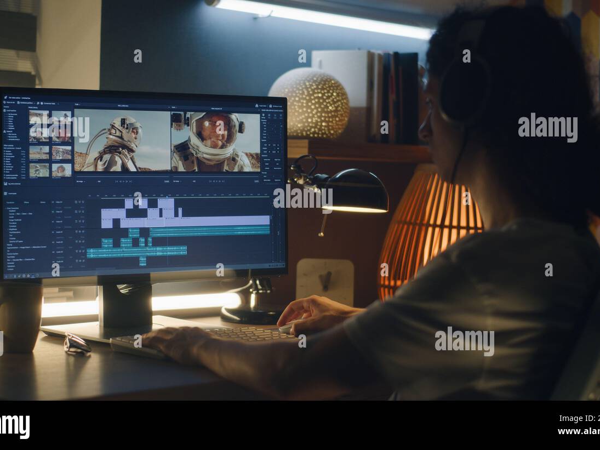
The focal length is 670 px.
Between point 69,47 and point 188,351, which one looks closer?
point 188,351

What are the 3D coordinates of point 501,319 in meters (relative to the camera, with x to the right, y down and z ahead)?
(0.24, 0.11, 0.81)

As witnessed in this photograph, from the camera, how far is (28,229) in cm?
125

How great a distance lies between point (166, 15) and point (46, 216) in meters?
0.68

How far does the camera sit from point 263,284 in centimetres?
159

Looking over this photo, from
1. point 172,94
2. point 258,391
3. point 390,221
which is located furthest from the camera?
point 390,221

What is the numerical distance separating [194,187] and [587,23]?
1627 mm

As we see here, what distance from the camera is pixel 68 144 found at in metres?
1.28

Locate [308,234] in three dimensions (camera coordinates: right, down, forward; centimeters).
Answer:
(2, 3, 188)

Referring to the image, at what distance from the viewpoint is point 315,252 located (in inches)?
74.5

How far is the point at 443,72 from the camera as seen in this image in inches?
39.7

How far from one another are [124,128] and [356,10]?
0.80m

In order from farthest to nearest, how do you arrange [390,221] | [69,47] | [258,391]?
[390,221], [69,47], [258,391]

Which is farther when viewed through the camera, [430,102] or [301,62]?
[301,62]

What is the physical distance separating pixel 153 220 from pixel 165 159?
0.12 m

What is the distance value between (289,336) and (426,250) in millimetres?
650

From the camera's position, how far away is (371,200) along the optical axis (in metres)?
1.45

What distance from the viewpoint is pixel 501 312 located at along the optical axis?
81cm

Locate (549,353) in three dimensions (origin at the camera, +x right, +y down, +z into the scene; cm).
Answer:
(31, 16, 82)

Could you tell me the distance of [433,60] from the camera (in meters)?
1.03

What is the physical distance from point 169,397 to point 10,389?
22 centimetres

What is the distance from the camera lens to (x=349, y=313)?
1.34 meters

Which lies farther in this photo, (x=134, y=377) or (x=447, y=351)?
(x=134, y=377)
